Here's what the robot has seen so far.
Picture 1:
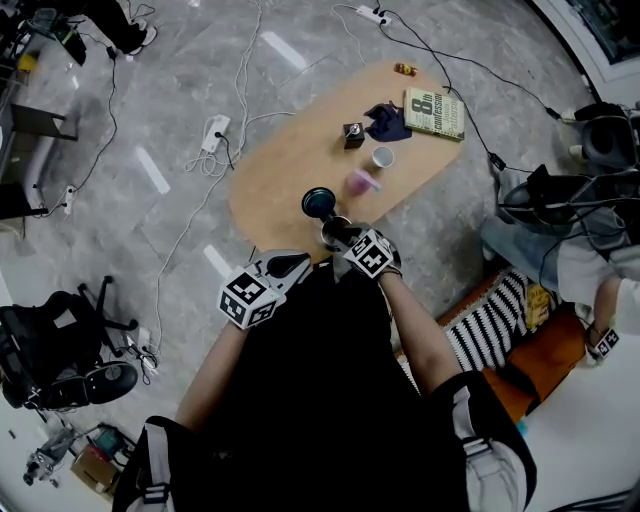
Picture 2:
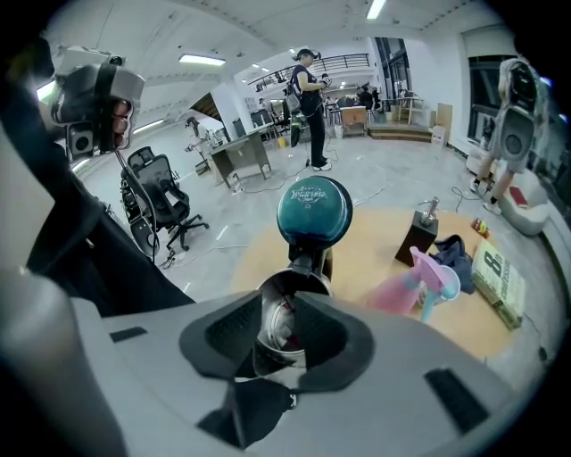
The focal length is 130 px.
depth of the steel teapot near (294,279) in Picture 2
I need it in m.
0.16 m
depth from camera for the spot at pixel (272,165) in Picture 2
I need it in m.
2.62 m
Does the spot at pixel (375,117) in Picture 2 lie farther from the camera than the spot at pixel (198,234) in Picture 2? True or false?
True
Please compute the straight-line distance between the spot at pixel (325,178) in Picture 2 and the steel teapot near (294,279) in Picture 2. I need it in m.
0.12 m
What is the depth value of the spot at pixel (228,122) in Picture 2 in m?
3.61 m
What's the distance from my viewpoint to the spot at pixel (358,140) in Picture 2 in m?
2.55 m
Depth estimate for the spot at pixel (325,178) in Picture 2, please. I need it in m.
0.14 m
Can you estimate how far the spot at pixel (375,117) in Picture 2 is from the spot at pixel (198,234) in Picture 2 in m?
5.14 m
